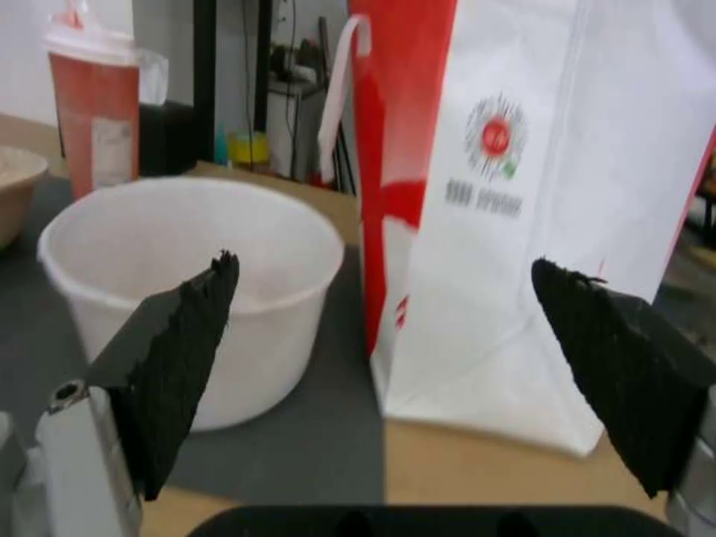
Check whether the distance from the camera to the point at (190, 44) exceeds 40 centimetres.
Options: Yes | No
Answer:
Yes
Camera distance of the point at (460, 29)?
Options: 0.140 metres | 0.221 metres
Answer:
0.221 metres
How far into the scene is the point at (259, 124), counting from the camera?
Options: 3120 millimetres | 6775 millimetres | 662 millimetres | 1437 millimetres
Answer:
1437 millimetres
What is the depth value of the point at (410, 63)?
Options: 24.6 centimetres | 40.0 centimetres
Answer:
24.6 centimetres
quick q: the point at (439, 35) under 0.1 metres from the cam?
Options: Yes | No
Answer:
No
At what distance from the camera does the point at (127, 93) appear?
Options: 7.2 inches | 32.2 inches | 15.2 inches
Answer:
15.2 inches
